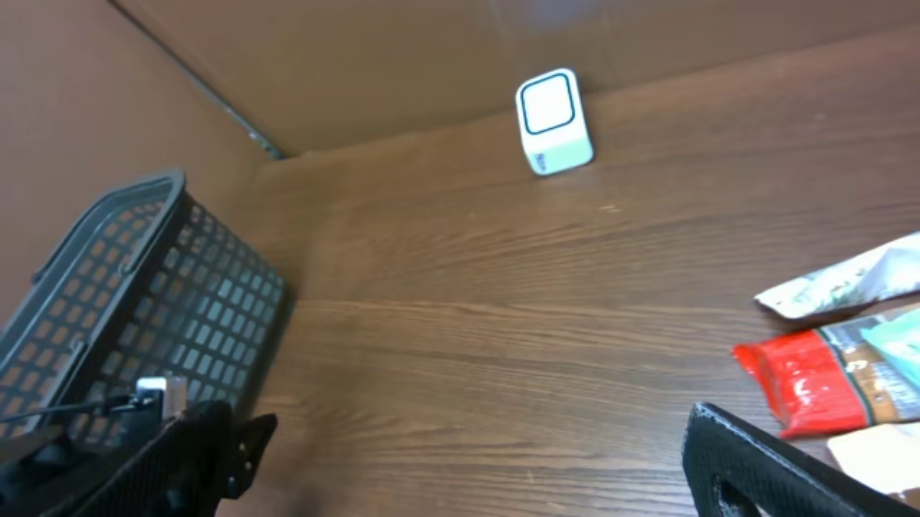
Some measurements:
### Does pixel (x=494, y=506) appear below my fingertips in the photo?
Yes.

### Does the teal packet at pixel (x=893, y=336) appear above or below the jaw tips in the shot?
In the shot, the teal packet at pixel (x=893, y=336) is above the jaw tips.

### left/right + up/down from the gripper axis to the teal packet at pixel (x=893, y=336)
Shift 339 mm to the right and 135 mm down.

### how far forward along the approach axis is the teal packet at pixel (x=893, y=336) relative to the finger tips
Approximately 232 mm.

